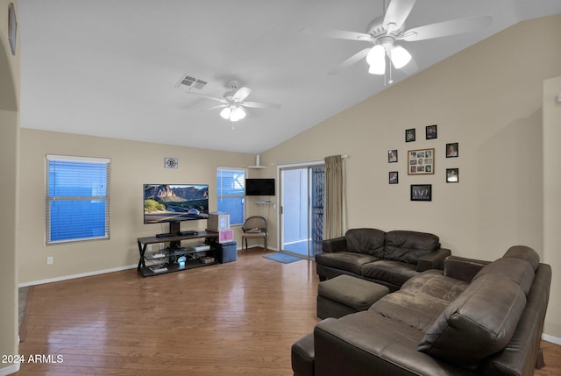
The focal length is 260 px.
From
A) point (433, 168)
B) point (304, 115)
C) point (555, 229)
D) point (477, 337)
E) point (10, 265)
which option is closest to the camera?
point (477, 337)

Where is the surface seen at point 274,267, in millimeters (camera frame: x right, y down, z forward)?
(-108, 1518, 5016)

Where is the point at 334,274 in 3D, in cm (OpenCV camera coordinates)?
(80, 129, 393)

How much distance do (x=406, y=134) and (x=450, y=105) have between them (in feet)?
2.21

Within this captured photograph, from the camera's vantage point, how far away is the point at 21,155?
12.9 feet

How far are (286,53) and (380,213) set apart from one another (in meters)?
2.88

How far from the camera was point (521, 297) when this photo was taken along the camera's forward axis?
1.33m

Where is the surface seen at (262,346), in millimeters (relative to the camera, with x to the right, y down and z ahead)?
(-169, 1493, 2480)

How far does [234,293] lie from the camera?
3771 mm

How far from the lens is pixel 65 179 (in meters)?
4.29

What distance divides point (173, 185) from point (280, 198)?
2400 mm

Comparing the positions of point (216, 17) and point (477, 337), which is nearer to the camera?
point (477, 337)

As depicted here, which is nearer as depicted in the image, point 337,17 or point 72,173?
point 337,17

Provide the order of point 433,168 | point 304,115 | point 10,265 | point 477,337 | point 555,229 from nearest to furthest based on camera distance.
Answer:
point 477,337, point 10,265, point 555,229, point 433,168, point 304,115

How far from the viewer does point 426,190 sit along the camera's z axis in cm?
386

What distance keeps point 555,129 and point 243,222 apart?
560 cm

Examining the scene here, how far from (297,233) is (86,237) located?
13.5 feet

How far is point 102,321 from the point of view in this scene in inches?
116

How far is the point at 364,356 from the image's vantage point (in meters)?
1.35

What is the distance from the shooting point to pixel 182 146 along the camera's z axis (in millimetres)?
5531

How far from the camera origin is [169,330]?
276cm

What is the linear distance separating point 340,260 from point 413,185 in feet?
5.23

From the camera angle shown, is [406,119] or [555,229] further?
[406,119]
